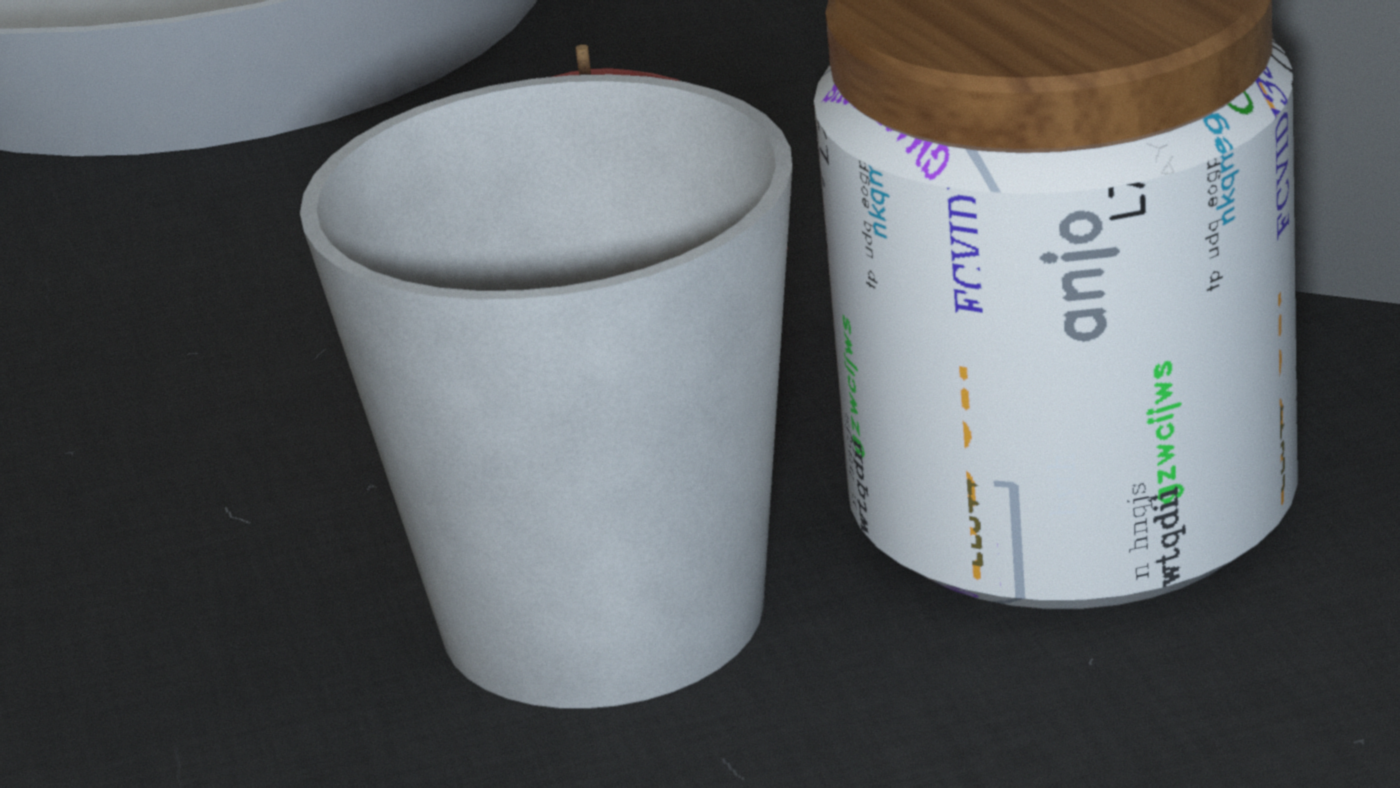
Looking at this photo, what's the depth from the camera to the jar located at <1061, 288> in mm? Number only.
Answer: 630
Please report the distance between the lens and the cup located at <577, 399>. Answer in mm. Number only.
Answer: 613
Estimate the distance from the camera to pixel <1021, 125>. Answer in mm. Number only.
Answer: 618
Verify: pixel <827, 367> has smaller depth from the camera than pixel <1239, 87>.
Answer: No
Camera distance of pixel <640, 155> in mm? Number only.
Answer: 676
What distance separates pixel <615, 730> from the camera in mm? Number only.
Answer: 651
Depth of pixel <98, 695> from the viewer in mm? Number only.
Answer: 678
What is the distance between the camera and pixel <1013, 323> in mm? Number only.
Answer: 635
